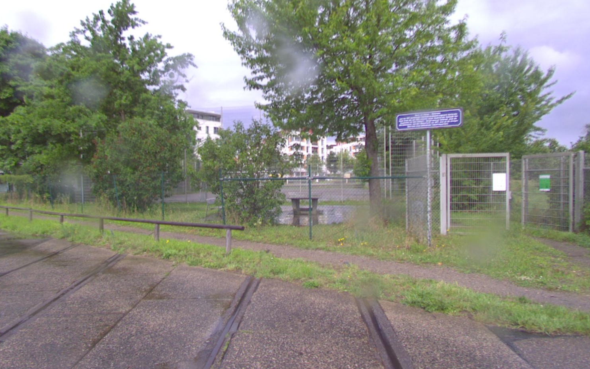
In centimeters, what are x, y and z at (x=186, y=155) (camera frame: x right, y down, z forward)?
(-552, -145, 1986)

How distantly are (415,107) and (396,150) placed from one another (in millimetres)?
24015

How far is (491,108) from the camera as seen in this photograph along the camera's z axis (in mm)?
23961

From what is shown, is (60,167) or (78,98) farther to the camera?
(60,167)

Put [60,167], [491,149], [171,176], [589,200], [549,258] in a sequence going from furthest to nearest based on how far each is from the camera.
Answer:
[60,167], [171,176], [491,149], [589,200], [549,258]

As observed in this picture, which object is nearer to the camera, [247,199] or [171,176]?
[247,199]

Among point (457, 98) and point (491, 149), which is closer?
point (457, 98)

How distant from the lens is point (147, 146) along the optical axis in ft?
51.0

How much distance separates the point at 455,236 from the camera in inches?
414

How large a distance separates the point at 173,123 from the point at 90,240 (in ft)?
38.1

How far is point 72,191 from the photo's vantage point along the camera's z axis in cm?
2745

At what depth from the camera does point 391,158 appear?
1299 inches

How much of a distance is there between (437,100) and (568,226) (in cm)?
476

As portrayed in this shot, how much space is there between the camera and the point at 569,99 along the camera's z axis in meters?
24.2

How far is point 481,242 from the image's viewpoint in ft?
32.9

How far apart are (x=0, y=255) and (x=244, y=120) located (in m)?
18.0

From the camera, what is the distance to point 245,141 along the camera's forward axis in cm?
1281

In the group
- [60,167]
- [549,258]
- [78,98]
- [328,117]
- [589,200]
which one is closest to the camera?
[549,258]

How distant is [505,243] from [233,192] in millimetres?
7290

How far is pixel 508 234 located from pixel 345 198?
529 inches

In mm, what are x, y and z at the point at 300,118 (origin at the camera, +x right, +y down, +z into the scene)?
(153, -2139, 13483)

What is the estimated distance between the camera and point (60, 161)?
21.3m

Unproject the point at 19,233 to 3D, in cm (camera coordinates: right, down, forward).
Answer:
(-854, 147, 1169)
